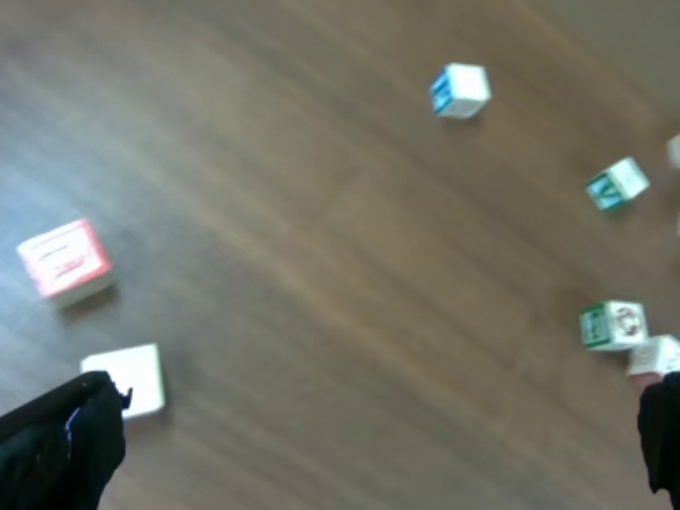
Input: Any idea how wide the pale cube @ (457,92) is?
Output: ~0.044 meters
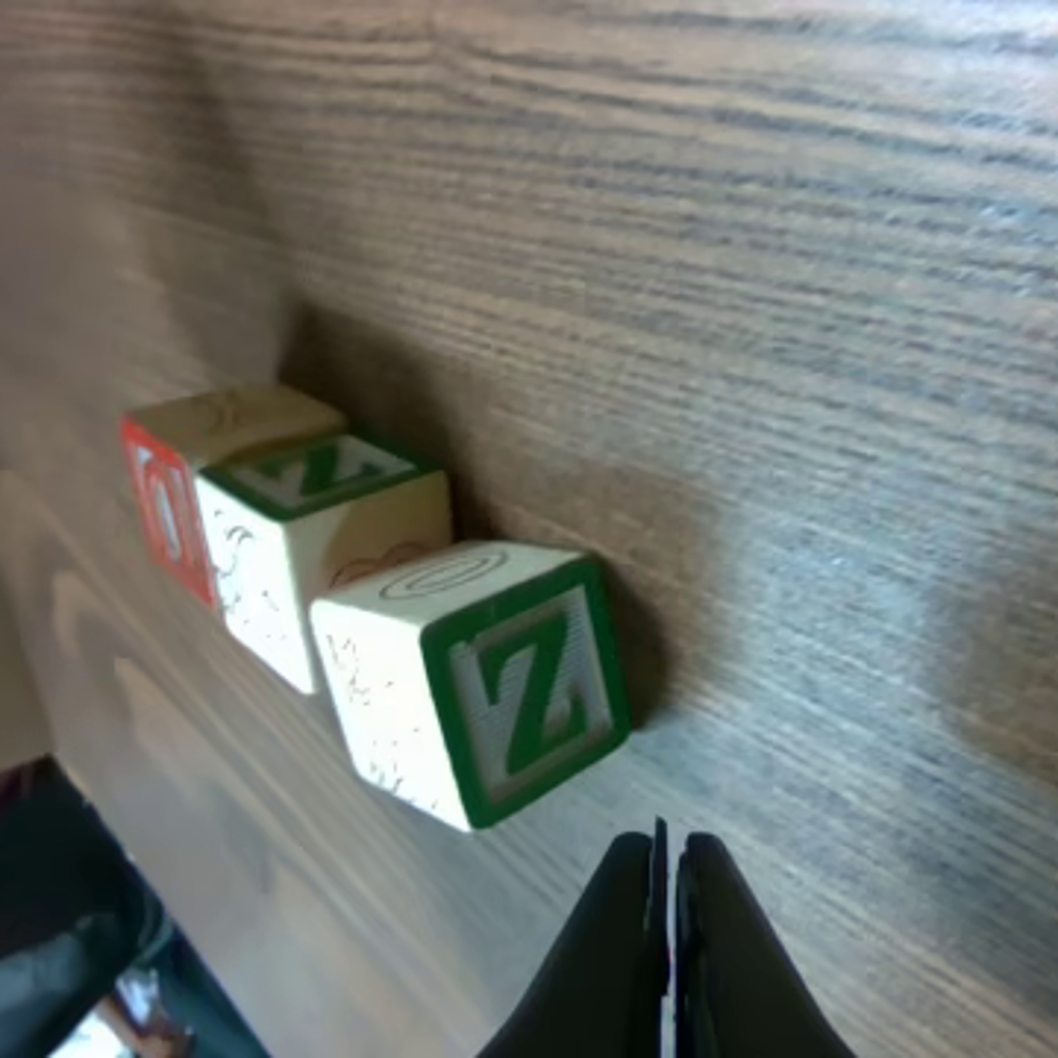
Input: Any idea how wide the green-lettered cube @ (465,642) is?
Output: ~0.042 meters
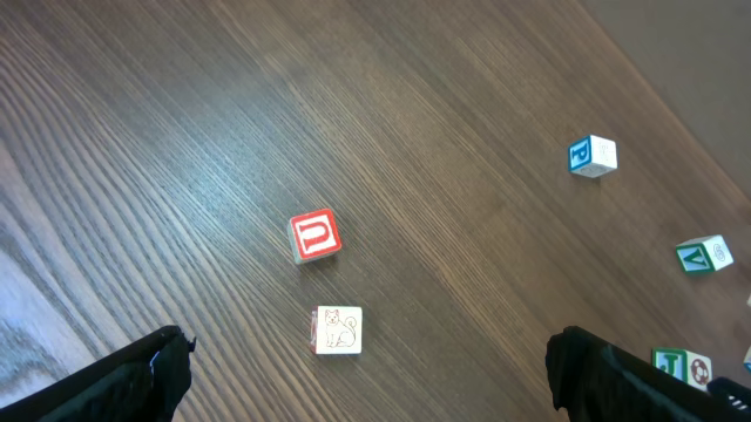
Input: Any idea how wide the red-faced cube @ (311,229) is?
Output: ~0.033 meters
